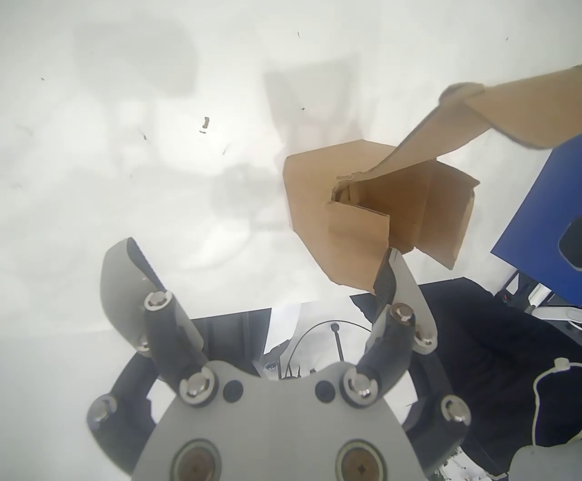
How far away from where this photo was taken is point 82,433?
4.543 ft

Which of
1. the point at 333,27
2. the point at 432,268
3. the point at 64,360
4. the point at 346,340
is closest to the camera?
the point at 333,27

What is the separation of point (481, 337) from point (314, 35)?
0.818 m

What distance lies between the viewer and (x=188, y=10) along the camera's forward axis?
0.124 meters

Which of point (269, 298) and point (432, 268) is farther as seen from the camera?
point (432, 268)

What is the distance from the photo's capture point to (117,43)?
0.398 feet

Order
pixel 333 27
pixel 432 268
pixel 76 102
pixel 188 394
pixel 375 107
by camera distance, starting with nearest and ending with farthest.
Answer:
pixel 188 394
pixel 76 102
pixel 333 27
pixel 375 107
pixel 432 268

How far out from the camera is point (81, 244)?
173 millimetres

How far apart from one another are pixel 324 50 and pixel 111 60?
0.480 ft

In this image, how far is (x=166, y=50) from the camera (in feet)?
0.431

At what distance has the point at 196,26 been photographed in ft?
0.425

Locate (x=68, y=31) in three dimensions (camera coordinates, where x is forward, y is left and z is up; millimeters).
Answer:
(110, 128, 124)

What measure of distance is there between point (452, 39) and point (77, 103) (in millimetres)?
309

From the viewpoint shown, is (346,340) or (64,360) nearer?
(64,360)

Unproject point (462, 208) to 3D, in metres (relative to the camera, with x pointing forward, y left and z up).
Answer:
(0.126, -0.108, 0.019)

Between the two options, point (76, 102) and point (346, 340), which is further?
point (346, 340)

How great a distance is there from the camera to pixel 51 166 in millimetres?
141

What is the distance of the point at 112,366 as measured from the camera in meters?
1.196

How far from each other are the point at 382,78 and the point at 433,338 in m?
0.206

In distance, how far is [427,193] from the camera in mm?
144

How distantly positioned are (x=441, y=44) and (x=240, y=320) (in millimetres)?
870

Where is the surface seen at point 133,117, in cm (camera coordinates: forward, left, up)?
(14.4, 10.3, 8.4)

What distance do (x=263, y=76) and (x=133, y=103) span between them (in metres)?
0.092
